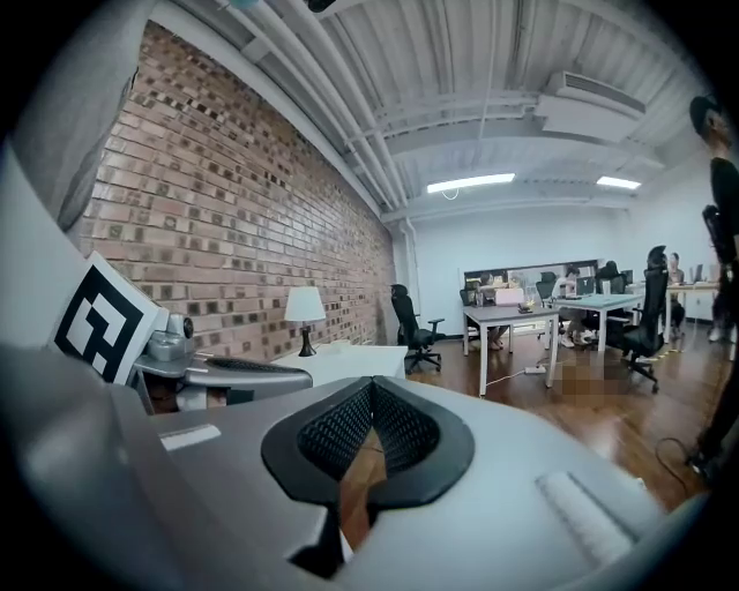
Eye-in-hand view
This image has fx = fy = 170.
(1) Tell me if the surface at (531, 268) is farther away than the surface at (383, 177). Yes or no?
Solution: yes
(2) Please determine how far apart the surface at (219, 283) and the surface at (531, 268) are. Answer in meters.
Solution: 4.22
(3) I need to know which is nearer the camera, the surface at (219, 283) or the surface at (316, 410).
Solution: surface at (316, 410)
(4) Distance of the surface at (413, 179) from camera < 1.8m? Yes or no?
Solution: no
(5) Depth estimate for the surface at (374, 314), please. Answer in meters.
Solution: 2.16
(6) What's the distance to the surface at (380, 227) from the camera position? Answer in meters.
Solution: 2.87
